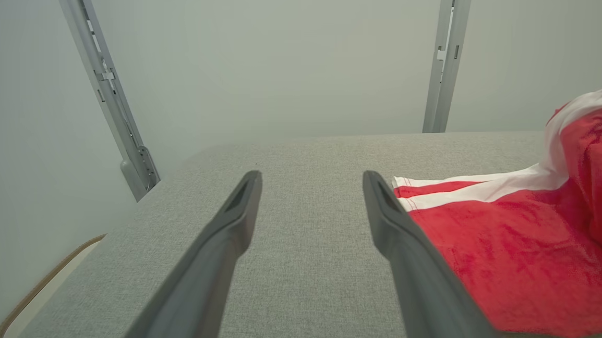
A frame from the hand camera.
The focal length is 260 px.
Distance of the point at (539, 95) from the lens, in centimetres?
71.2
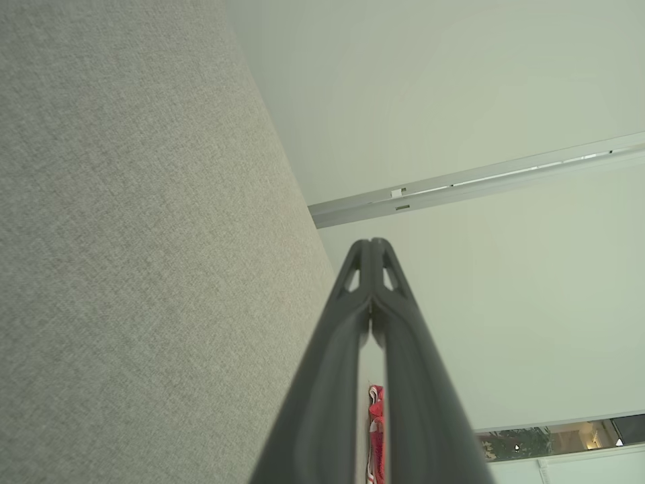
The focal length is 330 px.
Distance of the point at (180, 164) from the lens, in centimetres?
23.3
